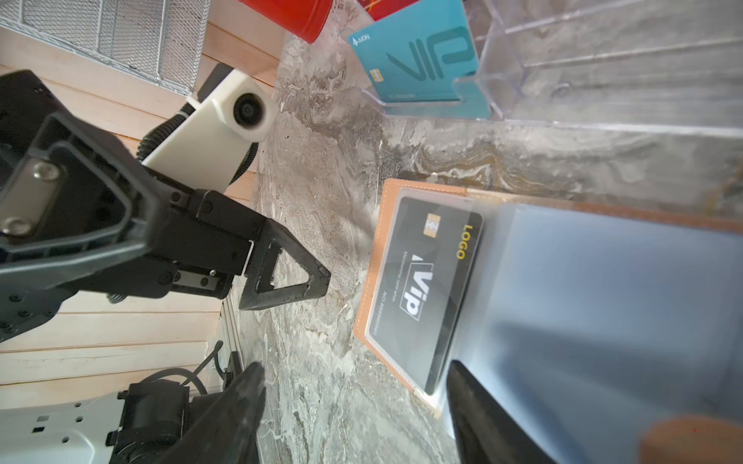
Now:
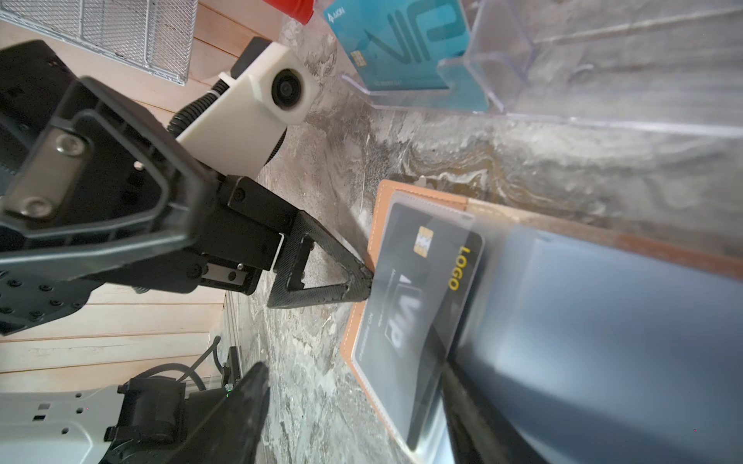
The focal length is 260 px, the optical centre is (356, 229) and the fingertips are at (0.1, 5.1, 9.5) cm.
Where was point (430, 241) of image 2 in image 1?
[438, 224]
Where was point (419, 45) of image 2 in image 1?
[434, 66]
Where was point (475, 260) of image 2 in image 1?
[477, 233]
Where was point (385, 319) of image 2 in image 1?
[399, 294]
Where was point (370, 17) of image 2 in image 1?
[392, 43]
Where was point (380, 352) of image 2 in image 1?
[395, 323]
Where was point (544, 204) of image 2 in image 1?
[536, 187]
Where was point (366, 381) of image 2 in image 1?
[384, 353]
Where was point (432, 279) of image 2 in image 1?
[442, 253]
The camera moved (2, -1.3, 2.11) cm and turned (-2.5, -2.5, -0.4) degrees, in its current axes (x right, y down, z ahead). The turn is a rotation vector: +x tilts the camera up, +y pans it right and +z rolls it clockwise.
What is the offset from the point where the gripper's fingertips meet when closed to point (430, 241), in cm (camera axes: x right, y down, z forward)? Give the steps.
Match in image 1: (438, 224)
Lens distortion: small
With the camera's turn undone = (438, 224) rotated by (2.5, 2.5, 0.4) degrees = (451, 213)
Parallax in y = 213 − 241 = -28 px
Pixels from centre = 213 − 229 = -16 px
Depth = (focal length × move down − pixels from centre × move ahead) / parallax = (260 × (-1.3) − (-16) × 2.11) / (-28) = (-338 − (-33.76)) / (-28) = -304.24 / (-28) = 10.9 cm
Right of the camera = (x − centre x) × depth / focal length = (430 − 356) × 10.9 / 260 = 3.1 cm
Down from the camera = (y − centre y) × depth / focal length = (241 − 229) × 10.9 / 260 = 0.5 cm
From the fingertips = (right, down, depth) − fingertips = (3.1, 0.5, 10.9) − (0.1, 5.1, 9.5) = (3.0, -4.6, 1.4) cm
Is that point where the fingertips would close? no
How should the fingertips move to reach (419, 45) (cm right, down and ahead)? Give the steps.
Match in image 1: (434, 66)
Lens distortion: small
With the camera's turn undone = (434, 66) rotated by (2.5, 2.5, 0.4) degrees = (450, 48)
Parallax in x = 450 − 419 = 31 px
Pixels from centre = 450 − 356 = 94 px
Depth = (focal length × move right − pixels from centre × move ahead) / parallax = (260 × 2 − 94 × 2.11) / 31 = (520 − 198.34) / 31 = 321.66 / 31 = 10.4 cm
Right of the camera ≈ 2.5 cm
Down from the camera ≈ -6.9 cm
From the fingertips = (right, down, depth) − fingertips = (2.5, -6.9, 10.4) − (0.1, 5.1, 9.5) = (2.4, -12.0, 0.9) cm
Is that point where the fingertips would close? no
